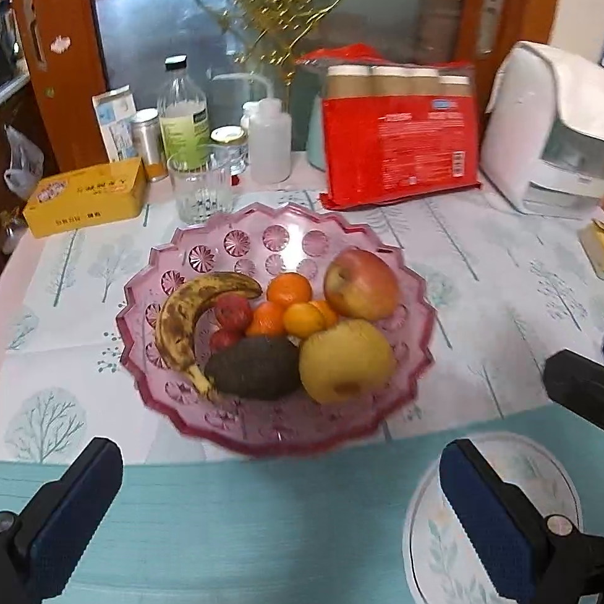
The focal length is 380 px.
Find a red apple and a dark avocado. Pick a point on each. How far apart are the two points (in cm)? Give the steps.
Red apple: pixel (359, 282), depth ≈ 31.9 cm
Dark avocado: pixel (259, 368), depth ≈ 30.2 cm
Difference in the image plane ≈ 11.1 cm
Depth difference = 31.9 - 30.2 = 1.7 cm
Total distance = √(difference in the image plane² + depth difference²) = √(11.1² + 1.7²) = 11.2 cm
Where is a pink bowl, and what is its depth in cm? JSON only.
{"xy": [263, 243], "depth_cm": 41.1}
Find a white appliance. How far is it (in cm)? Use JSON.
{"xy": [548, 167], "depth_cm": 43.8}
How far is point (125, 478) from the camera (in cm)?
29.7
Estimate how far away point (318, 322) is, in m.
0.33
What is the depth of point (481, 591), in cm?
23.5
